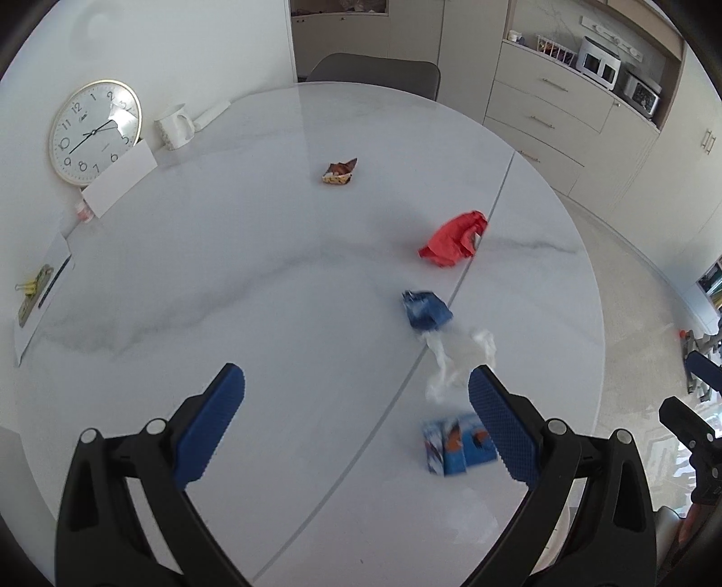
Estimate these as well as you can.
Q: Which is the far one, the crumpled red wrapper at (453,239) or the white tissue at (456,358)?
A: crumpled red wrapper
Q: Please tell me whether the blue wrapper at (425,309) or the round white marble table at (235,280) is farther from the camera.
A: round white marble table
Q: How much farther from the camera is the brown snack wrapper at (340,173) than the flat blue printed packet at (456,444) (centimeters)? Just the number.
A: 20.2
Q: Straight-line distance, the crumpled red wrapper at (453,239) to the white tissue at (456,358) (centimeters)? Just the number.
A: 13.4
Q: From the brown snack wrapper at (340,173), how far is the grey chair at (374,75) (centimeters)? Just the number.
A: 57.2
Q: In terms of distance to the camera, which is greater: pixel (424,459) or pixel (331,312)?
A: pixel (331,312)
